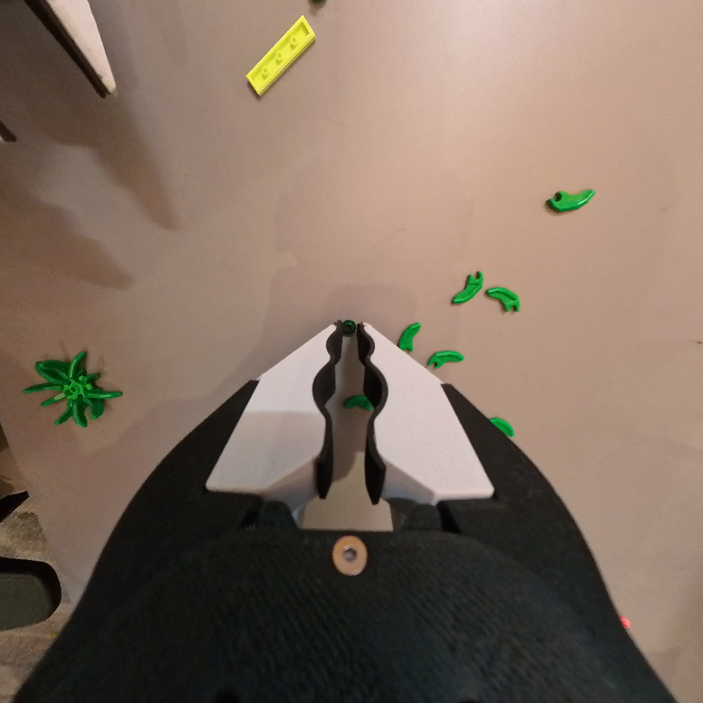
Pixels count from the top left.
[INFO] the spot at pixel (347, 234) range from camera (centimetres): 15
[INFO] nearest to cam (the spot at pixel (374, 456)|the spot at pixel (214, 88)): spot at pixel (374, 456)
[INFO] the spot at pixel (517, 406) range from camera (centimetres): 17
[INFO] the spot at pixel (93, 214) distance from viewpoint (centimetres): 15
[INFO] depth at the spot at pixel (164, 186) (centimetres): 14
